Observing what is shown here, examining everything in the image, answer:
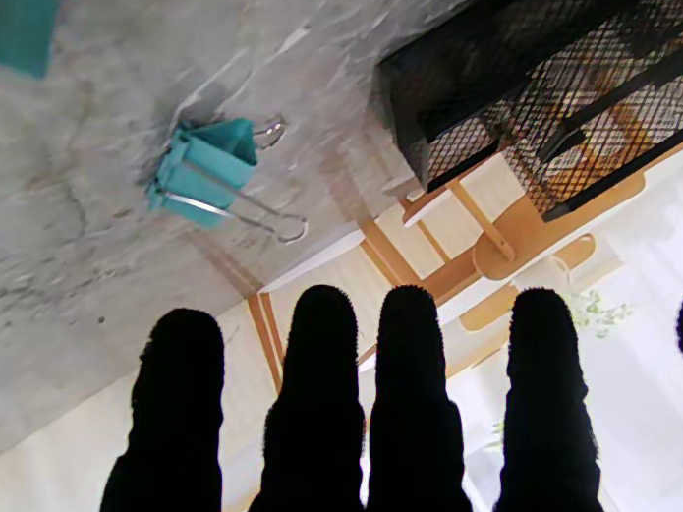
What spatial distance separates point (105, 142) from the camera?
18.0 centimetres

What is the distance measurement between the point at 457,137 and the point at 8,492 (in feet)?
1.862

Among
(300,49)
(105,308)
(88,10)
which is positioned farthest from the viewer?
(105,308)

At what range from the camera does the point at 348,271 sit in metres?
0.553

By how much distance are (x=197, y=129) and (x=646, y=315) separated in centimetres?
41.3

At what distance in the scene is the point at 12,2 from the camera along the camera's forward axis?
0.324ft

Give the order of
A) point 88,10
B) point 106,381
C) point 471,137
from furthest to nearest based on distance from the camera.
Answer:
point 106,381
point 471,137
point 88,10

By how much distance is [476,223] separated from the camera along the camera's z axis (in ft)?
1.702

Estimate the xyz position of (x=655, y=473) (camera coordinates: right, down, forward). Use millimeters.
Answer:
(263, 182, 412)

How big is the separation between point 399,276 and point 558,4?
342mm

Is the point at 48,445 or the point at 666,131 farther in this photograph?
the point at 48,445

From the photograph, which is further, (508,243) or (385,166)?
(508,243)

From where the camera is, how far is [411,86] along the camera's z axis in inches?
8.77

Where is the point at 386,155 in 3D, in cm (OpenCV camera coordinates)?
(3.2, -6.8, 36.6)

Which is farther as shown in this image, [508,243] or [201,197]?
[508,243]

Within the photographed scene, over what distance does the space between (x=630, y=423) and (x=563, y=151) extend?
0.292 meters

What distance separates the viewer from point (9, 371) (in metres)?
0.350

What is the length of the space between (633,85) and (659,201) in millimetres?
288

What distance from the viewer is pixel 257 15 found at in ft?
0.524

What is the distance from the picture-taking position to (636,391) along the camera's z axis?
43.0 cm

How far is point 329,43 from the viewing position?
19.4cm

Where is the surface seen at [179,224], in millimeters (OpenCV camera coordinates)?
(-77, -15, 278)

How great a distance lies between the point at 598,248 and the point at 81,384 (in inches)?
18.68
